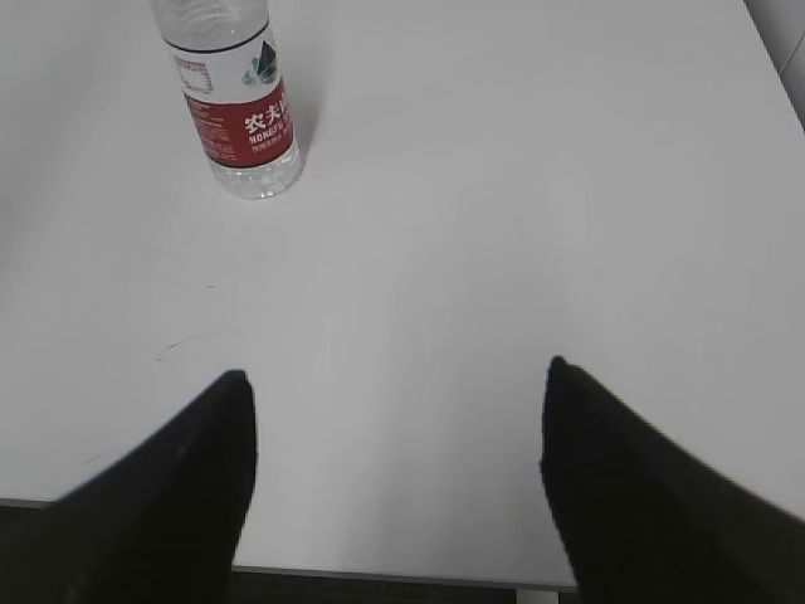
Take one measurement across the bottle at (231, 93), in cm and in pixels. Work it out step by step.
True span ≈ 5.9 cm
Endpoints: (188, 103), (283, 83)
Span in the image = sqrt((283 - 188)^2 + (103 - 83)^2) = 97 px
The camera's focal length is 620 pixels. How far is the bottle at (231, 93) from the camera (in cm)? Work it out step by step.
Depth = focal length * true span / span in the image = 620 * 5.9 / 97 = 37.7 cm
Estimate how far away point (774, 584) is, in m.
0.061
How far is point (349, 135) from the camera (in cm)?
49.0
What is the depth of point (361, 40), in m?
0.563
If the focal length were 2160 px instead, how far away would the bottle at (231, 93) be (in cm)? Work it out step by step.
Depth = focal length * true span / span in the image = 2160 * 5.9 / 97 = 131.4 cm
